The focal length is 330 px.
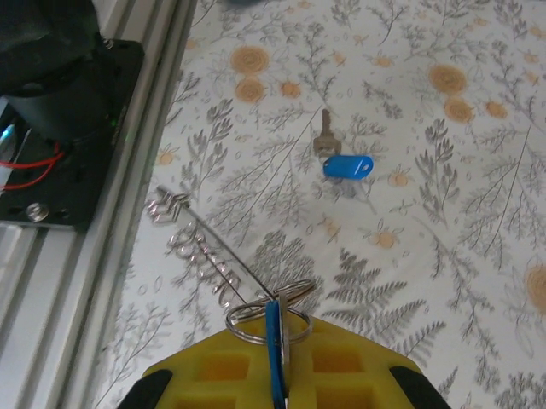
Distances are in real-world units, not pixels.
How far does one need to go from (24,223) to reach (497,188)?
38.4 centimetres

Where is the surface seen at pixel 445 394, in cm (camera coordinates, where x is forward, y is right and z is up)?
(21.9, 11.3, -12.6)

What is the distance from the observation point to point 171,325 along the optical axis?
0.753ft

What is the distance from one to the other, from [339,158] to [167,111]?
164 mm

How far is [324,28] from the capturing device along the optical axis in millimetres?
363

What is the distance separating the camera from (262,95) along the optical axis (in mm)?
319

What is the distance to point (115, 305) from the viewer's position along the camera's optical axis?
0.234 metres

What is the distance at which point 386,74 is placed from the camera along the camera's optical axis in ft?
1.108

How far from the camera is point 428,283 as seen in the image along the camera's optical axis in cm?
24.9

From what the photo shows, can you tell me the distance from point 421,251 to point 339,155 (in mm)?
101

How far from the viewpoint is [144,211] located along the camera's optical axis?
0.868ft

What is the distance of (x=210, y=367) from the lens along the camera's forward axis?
2.77 inches

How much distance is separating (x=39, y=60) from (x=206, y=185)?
0.443 ft

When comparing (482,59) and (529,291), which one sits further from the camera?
(482,59)

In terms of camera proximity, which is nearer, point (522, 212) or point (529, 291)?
point (529, 291)

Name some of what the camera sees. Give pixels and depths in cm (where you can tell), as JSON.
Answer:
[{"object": "aluminium rail", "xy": [101, 281], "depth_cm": 24.1}, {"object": "keys", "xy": [275, 341], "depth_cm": 7.1}, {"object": "keyring", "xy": [256, 317]}, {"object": "wire coil", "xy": [198, 248]}]

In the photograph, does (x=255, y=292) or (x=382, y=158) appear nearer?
(x=255, y=292)

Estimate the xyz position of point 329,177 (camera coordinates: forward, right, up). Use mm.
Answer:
(284, 46, 23)
